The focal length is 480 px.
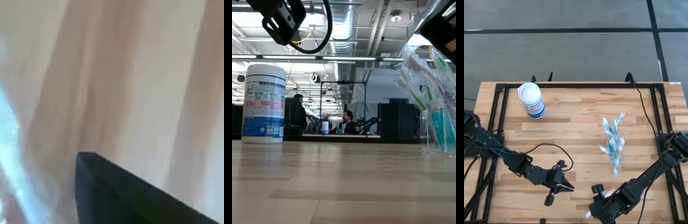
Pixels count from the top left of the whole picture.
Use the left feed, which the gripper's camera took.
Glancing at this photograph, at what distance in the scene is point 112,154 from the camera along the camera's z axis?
0.506 ft

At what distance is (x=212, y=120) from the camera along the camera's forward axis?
163mm

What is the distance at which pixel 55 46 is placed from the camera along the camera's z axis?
0.16 m

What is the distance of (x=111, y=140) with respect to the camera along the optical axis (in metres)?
0.15

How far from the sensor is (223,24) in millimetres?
170

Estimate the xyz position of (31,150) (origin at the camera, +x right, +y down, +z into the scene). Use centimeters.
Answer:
(-2.5, 1.2, 14.8)

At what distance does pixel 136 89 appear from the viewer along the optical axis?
0.16 meters

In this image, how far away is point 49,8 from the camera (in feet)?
0.52

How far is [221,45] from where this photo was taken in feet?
0.55

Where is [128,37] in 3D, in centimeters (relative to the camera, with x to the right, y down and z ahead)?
(0.5, -2.4, 16.2)
